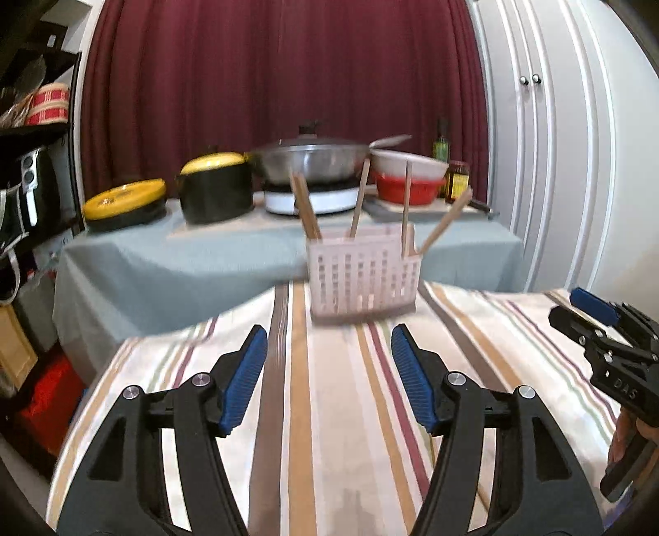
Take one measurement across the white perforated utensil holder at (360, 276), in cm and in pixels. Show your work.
Real size: about 14.6 cm
Edges: (362, 226), (368, 316)
Apparent size = sqrt((368 - 362)^2 + (316 - 226)^2) = 90 px
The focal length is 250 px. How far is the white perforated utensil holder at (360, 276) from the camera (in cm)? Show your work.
Distance = focal length * real size / apparent size = 250 * 14.6 / 90 = 40.6 cm
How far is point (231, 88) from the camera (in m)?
0.748
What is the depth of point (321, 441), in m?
0.224
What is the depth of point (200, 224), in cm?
58.8
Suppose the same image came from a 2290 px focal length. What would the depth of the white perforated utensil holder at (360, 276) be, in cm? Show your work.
Distance = focal length * real size / apparent size = 2290 * 14.6 / 90 = 371.5 cm
